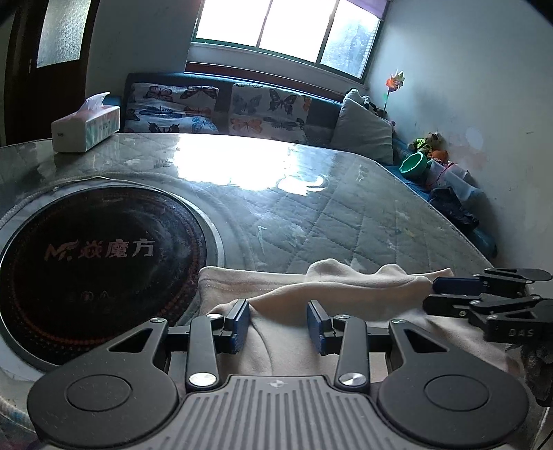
Camera-to-tissue box at (86,126) range, in centimetres? Answer in JSON.
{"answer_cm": 28.4}
Camera-to-round black induction cooktop at (93,263) range, in centimetres? Answer in JSON.
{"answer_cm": 17.5}
Camera-to-cream garment at (287,294) range, in centimetres? Answer in JSON.
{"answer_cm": 16.8}
Camera-to-green bowl at (415,166) range, in centimetres? Answer in JSON.
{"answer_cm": 172.6}
Camera-to-table at (311,208) range, in centimetres? Answer in JSON.
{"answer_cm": 33.1}
Camera-to-spot at pixel (284,163) range, in centimetres? Answer in JSON.
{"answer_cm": 43.6}
